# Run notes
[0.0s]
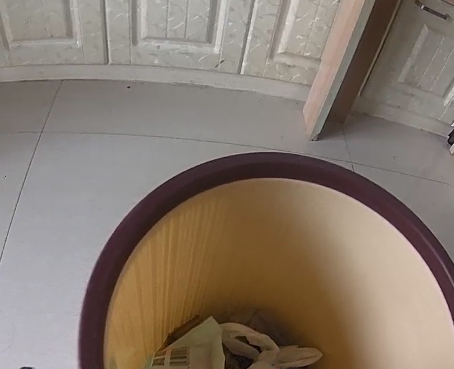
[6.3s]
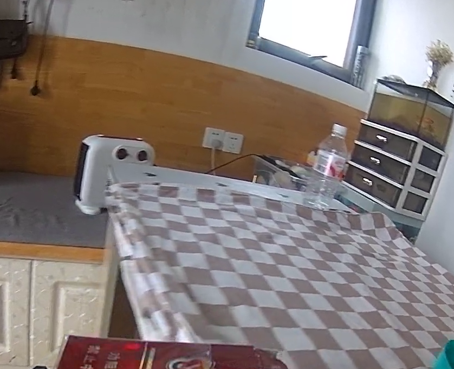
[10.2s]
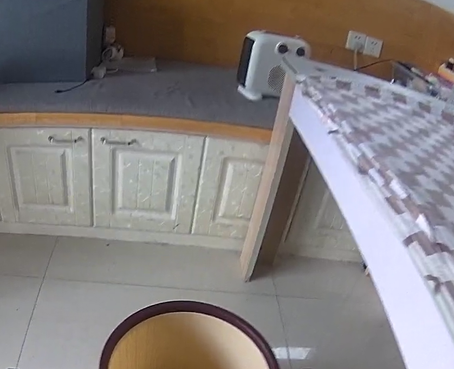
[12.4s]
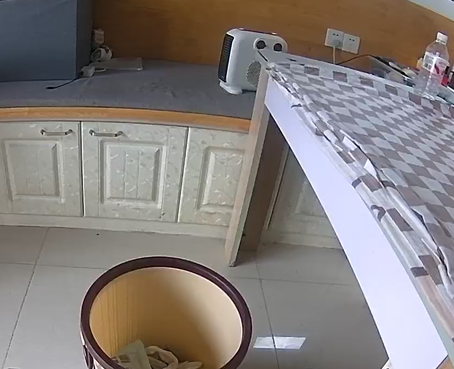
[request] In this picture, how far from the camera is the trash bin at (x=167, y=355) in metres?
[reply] 0.699 m
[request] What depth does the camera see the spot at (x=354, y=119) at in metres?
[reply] 0.732 m
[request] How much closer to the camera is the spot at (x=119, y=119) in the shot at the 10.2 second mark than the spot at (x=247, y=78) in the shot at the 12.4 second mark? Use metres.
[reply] 0.299 m
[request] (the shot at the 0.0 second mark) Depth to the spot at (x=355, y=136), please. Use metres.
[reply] 1.136 m
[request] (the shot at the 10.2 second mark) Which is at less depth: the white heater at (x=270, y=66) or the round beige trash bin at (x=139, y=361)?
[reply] the round beige trash bin
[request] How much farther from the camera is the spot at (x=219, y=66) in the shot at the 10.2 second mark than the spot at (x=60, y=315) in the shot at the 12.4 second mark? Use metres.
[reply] 0.608 m
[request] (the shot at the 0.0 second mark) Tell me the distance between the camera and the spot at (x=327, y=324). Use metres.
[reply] 0.379 m
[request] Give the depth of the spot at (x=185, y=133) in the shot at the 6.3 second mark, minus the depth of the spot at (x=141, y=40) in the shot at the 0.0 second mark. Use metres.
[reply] 0.676 m
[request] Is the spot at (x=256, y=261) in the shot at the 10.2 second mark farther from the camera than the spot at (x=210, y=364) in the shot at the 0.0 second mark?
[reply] yes
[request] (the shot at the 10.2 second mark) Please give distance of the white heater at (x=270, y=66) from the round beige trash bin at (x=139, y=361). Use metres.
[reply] 1.065 m
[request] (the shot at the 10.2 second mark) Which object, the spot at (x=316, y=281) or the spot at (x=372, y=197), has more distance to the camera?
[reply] the spot at (x=316, y=281)
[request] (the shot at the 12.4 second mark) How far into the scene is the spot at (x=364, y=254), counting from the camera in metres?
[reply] 0.499 m
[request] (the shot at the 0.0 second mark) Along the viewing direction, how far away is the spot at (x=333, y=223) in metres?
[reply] 0.306 m
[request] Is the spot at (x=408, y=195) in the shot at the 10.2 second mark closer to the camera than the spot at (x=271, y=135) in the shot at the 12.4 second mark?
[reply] yes
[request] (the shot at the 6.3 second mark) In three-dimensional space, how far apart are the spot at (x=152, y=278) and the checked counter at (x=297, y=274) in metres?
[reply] 0.242 m
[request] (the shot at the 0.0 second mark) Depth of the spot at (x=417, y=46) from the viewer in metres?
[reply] 0.983 m
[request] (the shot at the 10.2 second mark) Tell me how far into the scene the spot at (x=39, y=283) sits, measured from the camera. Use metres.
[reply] 1.210 m
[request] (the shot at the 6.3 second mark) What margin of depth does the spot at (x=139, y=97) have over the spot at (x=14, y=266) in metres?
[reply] 0.593 m
